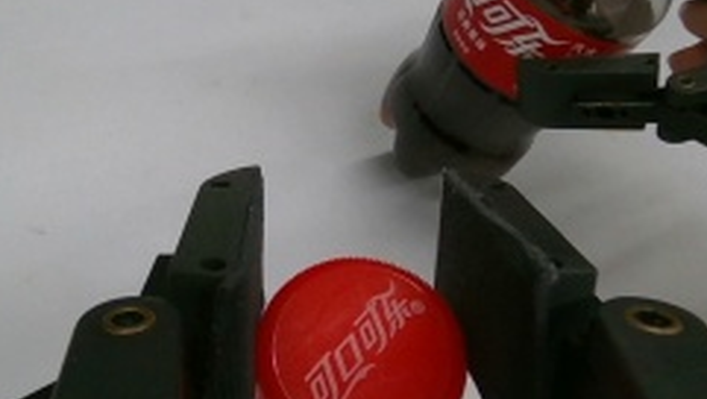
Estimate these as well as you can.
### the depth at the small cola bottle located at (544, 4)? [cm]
20.9 cm

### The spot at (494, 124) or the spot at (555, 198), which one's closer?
the spot at (494, 124)

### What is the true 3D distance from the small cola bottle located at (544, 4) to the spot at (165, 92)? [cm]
15.8 cm

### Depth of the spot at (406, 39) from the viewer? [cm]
35.2 cm

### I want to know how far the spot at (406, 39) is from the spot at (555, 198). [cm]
11.6 cm

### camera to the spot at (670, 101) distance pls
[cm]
20.3 cm

